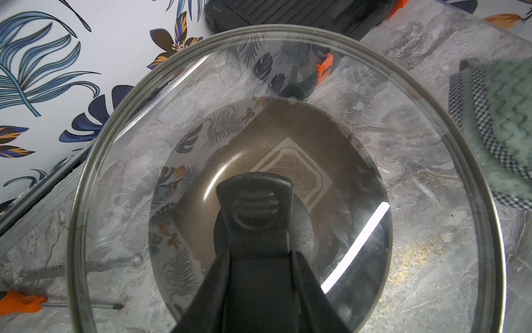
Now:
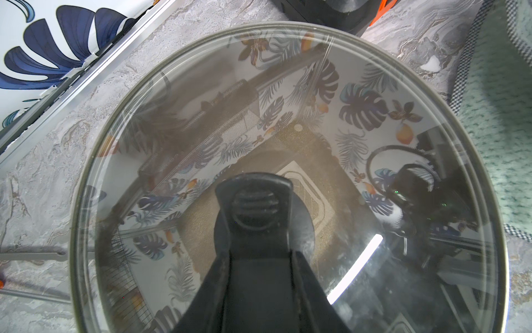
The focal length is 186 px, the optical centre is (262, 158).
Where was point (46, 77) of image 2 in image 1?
[93, 132]
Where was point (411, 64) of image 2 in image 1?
[346, 106]
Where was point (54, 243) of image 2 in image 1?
[93, 259]
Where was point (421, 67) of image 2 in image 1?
[353, 107]
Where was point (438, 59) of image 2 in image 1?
[362, 102]
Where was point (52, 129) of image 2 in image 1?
hidden
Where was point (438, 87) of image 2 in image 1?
[364, 119]
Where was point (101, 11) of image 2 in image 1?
hidden
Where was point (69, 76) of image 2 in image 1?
hidden
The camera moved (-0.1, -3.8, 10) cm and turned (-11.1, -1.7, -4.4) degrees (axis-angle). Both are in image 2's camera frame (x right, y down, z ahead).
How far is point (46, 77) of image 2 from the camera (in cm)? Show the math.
Same point in image 1: (93, 132)
Lens distortion: small, but non-square pixels can throw off triangulation
Depth ≈ 30.6 cm
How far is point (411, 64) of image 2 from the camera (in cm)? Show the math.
Same point in image 1: (346, 106)
Lens distortion: small, but non-square pixels can throw off triangulation
Depth ≈ 22.5 cm
